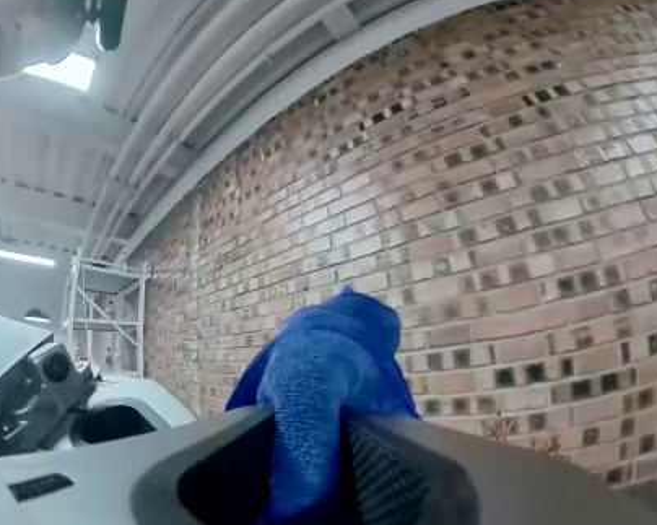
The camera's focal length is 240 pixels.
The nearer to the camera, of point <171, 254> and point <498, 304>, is point <498, 304>.
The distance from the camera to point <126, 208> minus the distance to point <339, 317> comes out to 186.1 cm.
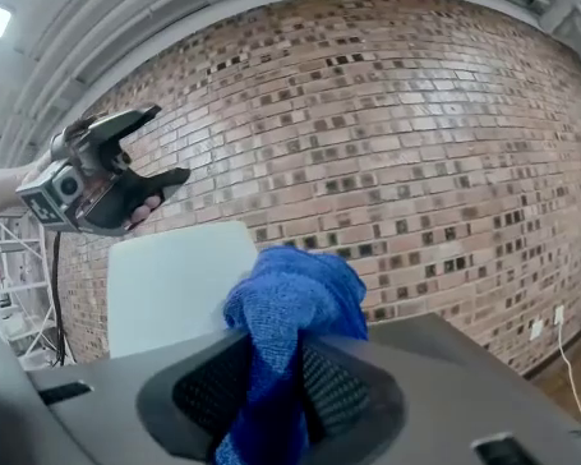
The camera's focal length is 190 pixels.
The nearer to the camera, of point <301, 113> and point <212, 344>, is point <212, 344>.
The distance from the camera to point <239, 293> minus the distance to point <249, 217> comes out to -62.6 cm.
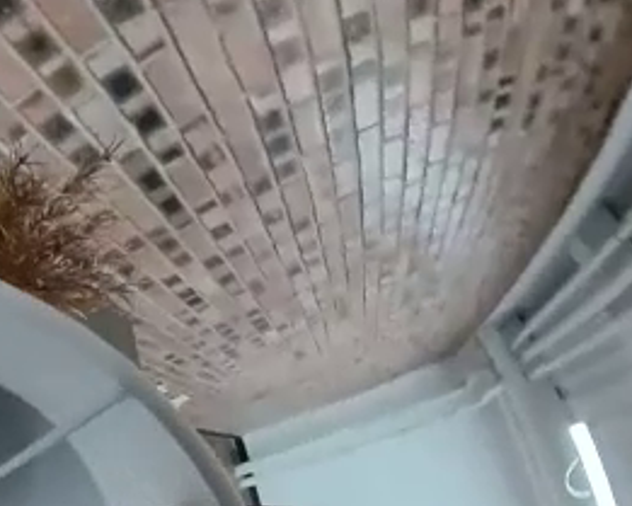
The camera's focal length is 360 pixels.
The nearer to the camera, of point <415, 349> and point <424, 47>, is point <424, 47>.
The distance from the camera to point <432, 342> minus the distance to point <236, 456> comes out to -40.7 cm.
